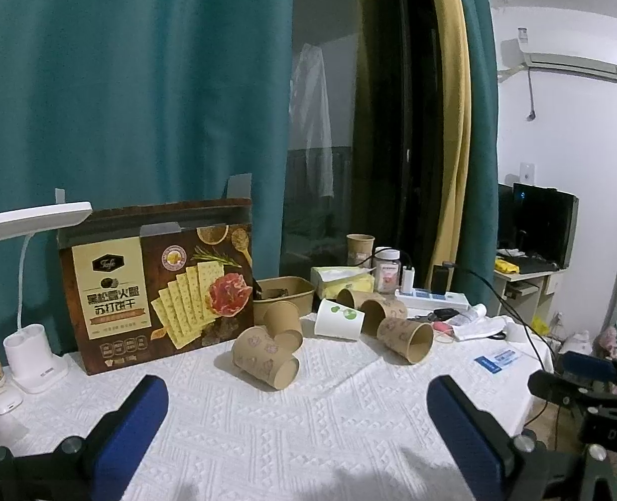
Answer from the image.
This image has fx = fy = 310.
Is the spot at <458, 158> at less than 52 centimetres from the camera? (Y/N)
N
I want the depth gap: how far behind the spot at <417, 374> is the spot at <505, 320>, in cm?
13.2
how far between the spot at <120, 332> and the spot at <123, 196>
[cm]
25.4
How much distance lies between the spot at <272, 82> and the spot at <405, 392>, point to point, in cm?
62.2
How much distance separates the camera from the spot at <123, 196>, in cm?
50.3
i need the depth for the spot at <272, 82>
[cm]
56.5
